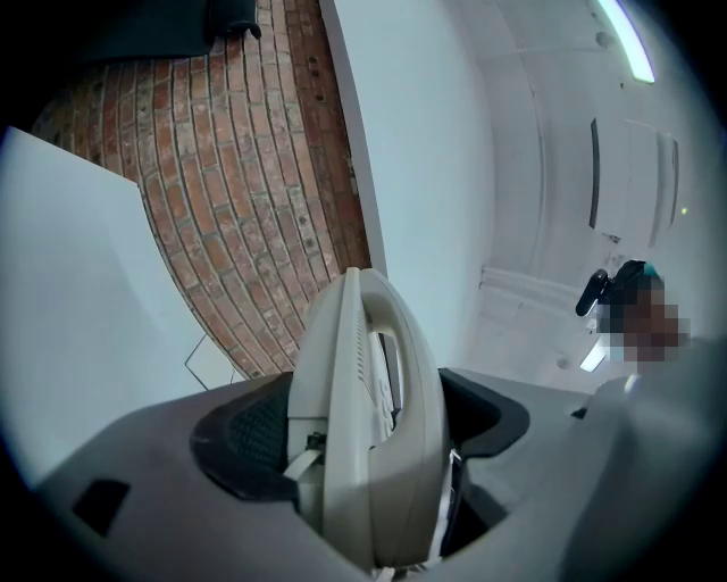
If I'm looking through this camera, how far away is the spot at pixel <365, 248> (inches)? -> Approx. 30.3 in
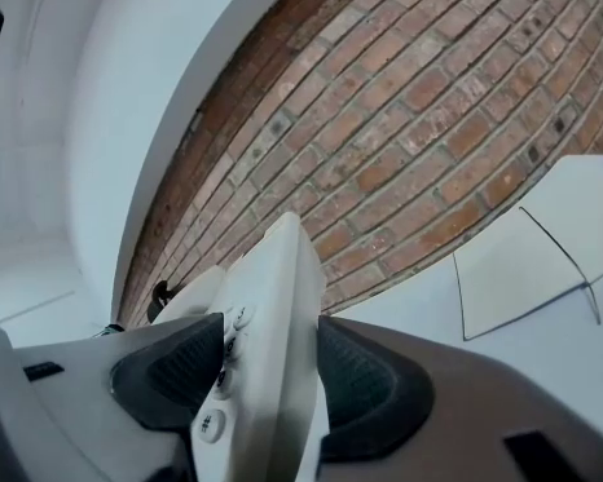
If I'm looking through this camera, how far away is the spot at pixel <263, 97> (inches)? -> Approx. 16.1 in
